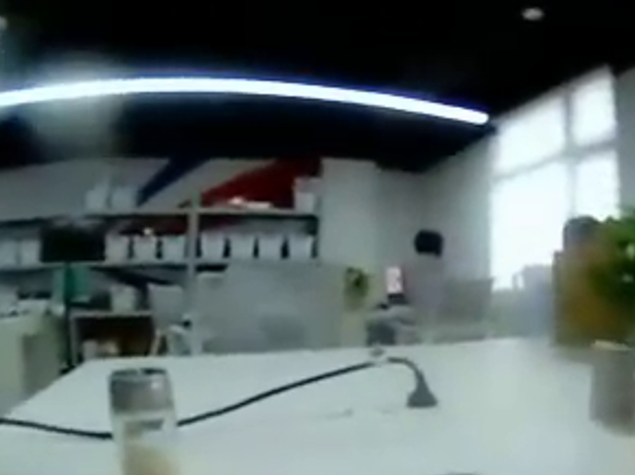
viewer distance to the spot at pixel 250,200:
540.5 cm
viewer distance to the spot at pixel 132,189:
513.0 cm
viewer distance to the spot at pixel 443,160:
552.3 cm
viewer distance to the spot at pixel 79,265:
351.4 cm
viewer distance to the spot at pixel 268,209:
524.8 cm
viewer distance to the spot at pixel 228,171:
541.4 cm
